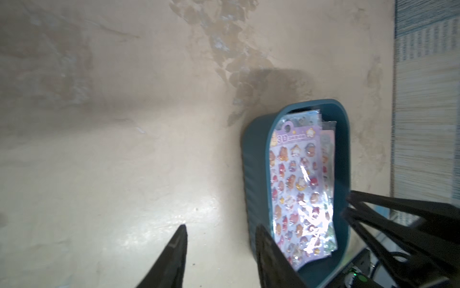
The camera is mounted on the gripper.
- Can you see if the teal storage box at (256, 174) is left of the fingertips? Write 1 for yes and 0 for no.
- 0
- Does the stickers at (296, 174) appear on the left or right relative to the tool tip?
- right
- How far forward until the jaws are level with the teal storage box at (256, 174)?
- approximately 9.6 cm
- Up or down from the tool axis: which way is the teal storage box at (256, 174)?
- down
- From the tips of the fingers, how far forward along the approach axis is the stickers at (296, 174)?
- approximately 11.9 cm
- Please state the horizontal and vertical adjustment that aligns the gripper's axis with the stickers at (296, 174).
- right by 10.4 cm, down by 5.6 cm
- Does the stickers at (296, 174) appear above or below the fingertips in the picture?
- above
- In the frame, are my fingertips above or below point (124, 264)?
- above
